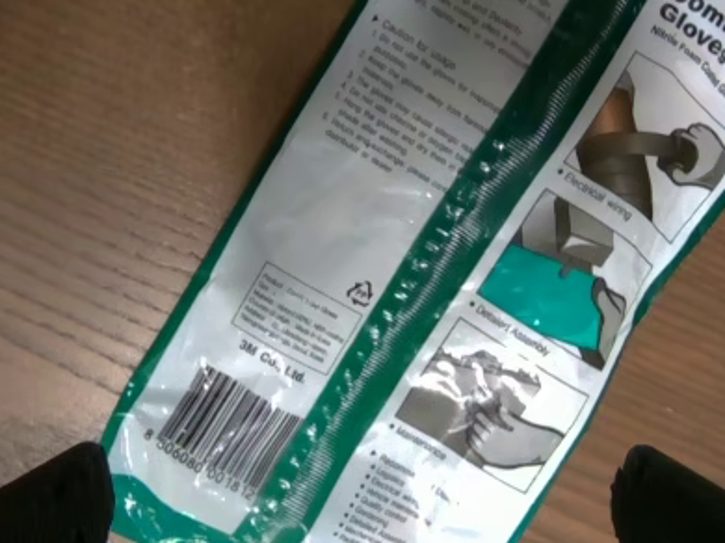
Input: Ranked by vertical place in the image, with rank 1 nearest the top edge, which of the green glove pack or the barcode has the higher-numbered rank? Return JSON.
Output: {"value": "the barcode"}
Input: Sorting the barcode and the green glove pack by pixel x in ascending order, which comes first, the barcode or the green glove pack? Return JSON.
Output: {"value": "the barcode"}
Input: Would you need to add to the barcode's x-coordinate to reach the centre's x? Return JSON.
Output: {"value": "yes"}
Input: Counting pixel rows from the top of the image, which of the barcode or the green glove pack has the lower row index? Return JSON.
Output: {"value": "the green glove pack"}
